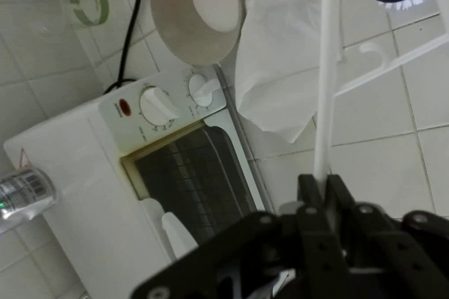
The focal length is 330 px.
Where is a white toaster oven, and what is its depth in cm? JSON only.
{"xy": [139, 154], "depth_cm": 32.9}
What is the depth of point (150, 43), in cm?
49.3
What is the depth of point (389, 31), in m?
0.335
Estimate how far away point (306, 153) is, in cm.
44.1
